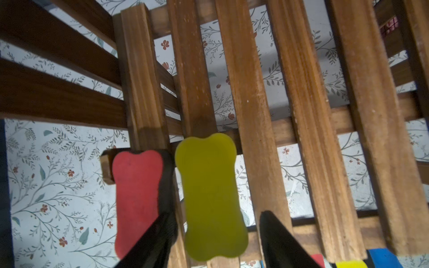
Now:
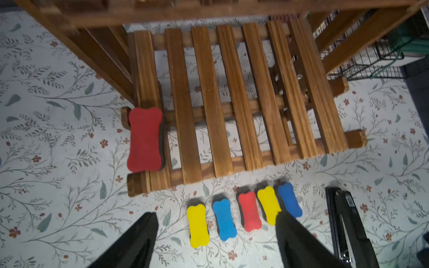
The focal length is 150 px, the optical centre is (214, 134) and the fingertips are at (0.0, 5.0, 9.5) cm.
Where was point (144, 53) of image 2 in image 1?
[136, 47]
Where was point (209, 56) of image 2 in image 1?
[247, 32]
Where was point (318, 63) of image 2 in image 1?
out of view
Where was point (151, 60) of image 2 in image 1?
[148, 58]
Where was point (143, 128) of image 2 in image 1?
[134, 190]
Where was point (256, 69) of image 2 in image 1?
[351, 43]
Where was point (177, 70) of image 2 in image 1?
[190, 70]
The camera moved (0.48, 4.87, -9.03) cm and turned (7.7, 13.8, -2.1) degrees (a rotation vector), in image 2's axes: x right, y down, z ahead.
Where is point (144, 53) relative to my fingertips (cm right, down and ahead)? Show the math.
Match in image 1: (136, 47)
Lens distortion: small
Corrected for the turn = (136, 47) rotated by (-7.7, -13.8, 2.1) degrees = (94, 57)
Parallax in x = 94 - 144 = -50 px
Pixels from centre = 94 - 214 = -120 px
Depth = (focal length · move right - pixels from centre · move ahead) / parallax = (150 · 0.48 - (-120) · (-9.03)) / (-50) = (72 - 1083.6) / (-50) = -1011.6 / (-50) = 20.2 cm
Right of the camera ≈ -9.4 cm
Down from the camera ≈ -10.2 cm
Offset = (right, down, depth) - fingertips = (-9.4, -10.2, 20.2) - (0.0, 5.0, 9.5) = (-9.4, -15.2, 10.7) cm
Between the fingers? no
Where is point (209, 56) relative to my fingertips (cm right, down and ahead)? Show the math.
Match in image 1: (247, 32)
Lens distortion: small
Corrected for the turn = (247, 32) rotated by (-7.7, -13.8, 2.1) degrees = (212, 62)
Parallax in y = 62 - 56 = 6 px, too small to triangulate
Depth ≈ 21.1 cm
Right of the camera ≈ -0.7 cm
Down from the camera ≈ -10.2 cm
Offset = (right, down, depth) - fingertips = (-0.7, -10.2, 21.1) - (0.0, 5.0, 9.5) = (-0.7, -15.2, 11.6) cm
Between the fingers? no
